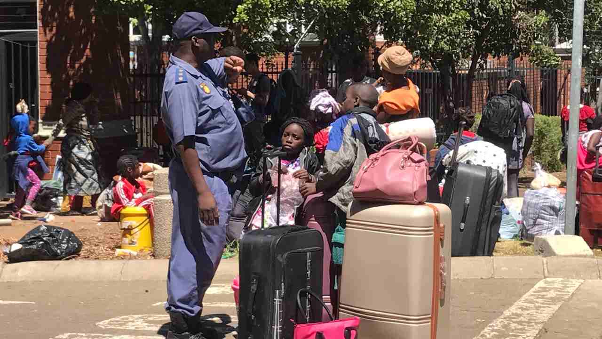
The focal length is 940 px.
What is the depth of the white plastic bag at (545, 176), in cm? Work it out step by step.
Edges: (530, 183), (561, 183)
Real size: about 33.4 cm
Apparent size = 561 - 530 = 31 px
Distance = focal length * real size / apparent size = 940 * 33.4 / 31 = 1012.8 cm
